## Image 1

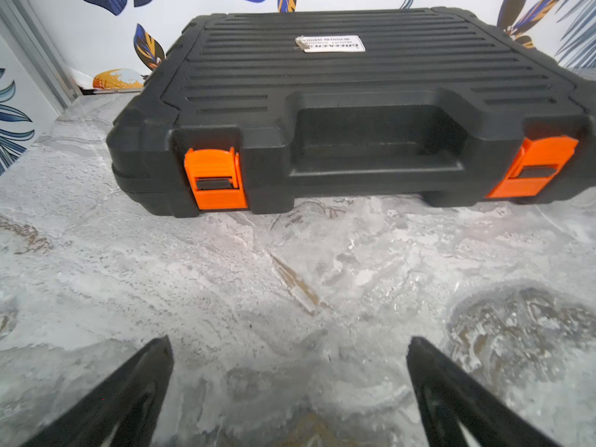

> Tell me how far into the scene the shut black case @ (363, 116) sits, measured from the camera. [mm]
186
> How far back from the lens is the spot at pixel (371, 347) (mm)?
152
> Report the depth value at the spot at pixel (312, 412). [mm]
133
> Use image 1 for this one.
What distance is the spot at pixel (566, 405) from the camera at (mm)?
138
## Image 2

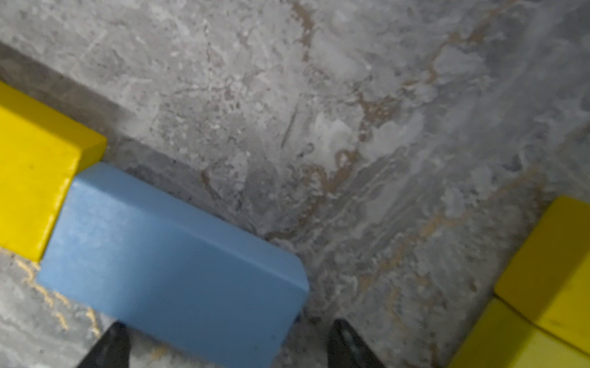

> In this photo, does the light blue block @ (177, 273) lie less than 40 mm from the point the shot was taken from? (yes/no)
No
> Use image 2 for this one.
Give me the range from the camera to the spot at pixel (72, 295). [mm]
74
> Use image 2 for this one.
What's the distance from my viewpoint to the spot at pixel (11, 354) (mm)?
92
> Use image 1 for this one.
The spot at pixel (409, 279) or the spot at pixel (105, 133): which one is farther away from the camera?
spot at pixel (105, 133)
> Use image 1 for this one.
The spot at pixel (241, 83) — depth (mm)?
185
